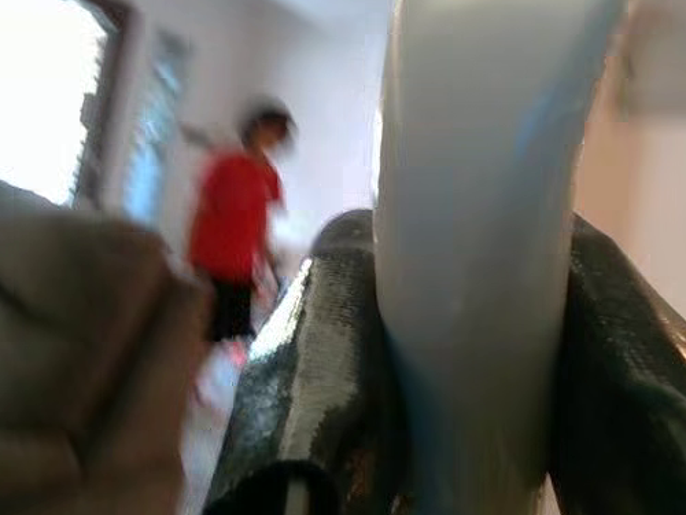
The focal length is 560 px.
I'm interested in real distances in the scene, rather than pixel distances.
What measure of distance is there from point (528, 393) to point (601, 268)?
16mm

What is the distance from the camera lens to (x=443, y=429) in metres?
0.065

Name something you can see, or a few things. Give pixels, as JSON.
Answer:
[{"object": "dustpan handle", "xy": [489, 177]}]

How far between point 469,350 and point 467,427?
0.41 inches

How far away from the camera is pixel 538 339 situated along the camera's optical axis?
0.060 meters

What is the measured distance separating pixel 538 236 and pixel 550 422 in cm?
2.4

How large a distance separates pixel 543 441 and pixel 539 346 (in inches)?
0.54

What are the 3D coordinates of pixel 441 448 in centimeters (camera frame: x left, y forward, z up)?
(-1.2, 6.6, -2.2)

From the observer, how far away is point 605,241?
6.6cm

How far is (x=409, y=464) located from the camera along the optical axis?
6.7cm

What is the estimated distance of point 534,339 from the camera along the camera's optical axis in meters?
0.060

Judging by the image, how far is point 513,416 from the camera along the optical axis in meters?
0.064

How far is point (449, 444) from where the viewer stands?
0.066 m

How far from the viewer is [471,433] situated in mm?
65

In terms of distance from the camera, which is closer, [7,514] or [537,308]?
[537,308]

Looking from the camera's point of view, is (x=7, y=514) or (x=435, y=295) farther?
(x=7, y=514)

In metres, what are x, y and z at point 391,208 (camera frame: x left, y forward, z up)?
(-0.005, 0.059, 0.005)
